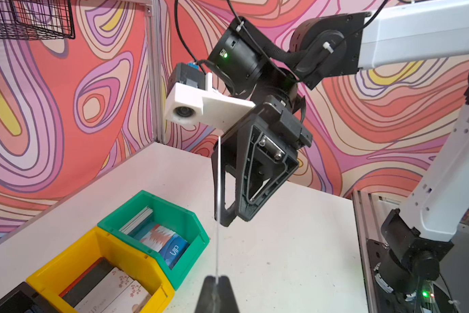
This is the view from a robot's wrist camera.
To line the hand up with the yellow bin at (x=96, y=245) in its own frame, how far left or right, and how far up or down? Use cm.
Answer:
22.3 to the left / 23.6 down
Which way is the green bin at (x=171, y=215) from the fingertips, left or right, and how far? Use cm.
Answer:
9.4 to the left
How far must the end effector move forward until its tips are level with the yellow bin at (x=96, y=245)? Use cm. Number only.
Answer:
25.5
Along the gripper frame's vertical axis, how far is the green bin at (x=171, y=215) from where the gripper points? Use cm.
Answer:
23.2 down
